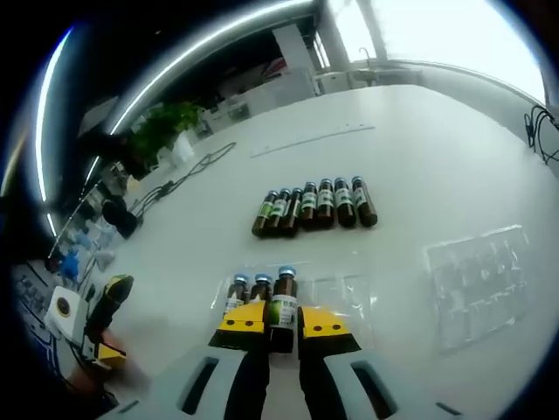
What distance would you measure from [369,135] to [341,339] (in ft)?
1.16

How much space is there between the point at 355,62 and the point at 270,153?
2971 mm

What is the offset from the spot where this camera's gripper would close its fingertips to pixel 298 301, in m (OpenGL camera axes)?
(-0.004, -0.018, -0.019)

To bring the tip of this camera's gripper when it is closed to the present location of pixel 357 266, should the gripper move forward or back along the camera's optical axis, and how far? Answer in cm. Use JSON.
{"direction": "forward", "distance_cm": 2.3}

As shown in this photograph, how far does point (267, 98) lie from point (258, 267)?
1.18 metres

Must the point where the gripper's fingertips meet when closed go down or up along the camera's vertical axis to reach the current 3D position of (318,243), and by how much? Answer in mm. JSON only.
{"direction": "up", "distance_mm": 27}

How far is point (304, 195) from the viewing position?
0.22 meters

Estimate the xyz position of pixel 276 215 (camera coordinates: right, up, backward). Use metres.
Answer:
(-0.015, 0.000, -0.210)

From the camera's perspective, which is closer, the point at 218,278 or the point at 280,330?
the point at 280,330

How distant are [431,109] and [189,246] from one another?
65.8 cm

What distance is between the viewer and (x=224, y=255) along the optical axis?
21.7 centimetres

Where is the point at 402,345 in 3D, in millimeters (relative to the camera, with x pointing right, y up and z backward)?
(80, -91, -88)

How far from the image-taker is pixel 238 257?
0.680ft

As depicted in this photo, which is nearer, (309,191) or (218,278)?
(218,278)

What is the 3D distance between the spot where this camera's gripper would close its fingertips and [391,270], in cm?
7.6

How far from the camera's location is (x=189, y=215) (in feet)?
1.09

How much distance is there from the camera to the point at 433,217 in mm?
149

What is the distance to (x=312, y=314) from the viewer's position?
89 mm

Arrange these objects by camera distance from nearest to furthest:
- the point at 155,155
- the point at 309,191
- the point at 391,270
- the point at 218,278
the point at 391,270
the point at 218,278
the point at 309,191
the point at 155,155

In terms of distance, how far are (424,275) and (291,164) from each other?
0.28m

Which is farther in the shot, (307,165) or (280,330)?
(307,165)

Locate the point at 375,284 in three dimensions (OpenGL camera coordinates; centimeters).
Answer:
(7.0, -5.6, -13.2)

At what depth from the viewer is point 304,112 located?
58.8 cm

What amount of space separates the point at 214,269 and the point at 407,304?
0.21m

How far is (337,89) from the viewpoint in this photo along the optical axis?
7.092 feet

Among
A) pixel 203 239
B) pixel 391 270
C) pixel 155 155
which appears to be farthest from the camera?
pixel 155 155

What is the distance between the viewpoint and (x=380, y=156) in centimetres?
25.5
